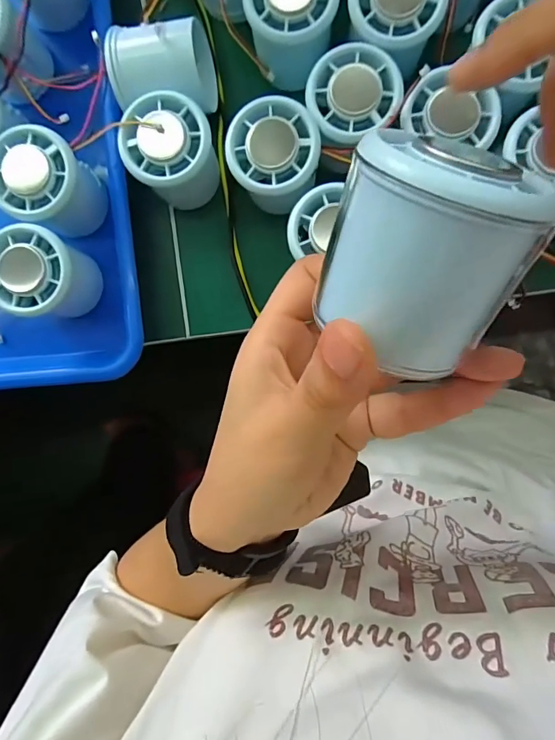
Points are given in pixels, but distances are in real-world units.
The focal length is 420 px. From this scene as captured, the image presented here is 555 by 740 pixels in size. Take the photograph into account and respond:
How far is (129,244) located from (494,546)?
33.2 centimetres

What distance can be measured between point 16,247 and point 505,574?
349mm

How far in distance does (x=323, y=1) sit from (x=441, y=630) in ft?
1.183

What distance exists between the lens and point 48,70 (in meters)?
0.309

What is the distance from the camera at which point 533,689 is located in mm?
180

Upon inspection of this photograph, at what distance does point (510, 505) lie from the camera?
1.178 ft

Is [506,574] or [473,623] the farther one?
[506,574]

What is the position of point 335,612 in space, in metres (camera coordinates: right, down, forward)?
(0.031, 0.128, 0.224)

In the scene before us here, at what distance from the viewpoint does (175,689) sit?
207 mm

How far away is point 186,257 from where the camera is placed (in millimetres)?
319

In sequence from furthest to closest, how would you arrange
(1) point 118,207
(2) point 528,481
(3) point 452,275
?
(2) point 528,481, (1) point 118,207, (3) point 452,275

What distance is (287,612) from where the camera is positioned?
0.226 metres

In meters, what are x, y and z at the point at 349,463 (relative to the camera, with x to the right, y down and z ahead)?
(0.033, 0.043, 0.193)

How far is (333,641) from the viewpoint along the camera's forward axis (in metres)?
0.211

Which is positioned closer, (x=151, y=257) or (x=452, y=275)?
(x=452, y=275)

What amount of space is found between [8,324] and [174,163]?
0.176 m

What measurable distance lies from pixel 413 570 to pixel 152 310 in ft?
0.844

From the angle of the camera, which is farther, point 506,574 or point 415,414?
point 506,574

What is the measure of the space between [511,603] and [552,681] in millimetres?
41

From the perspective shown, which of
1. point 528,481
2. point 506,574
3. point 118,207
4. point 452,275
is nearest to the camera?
point 452,275

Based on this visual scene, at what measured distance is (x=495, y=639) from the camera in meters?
0.203

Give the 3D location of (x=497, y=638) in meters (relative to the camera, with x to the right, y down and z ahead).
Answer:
(0.106, 0.129, 0.204)

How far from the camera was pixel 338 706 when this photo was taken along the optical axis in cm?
17.9
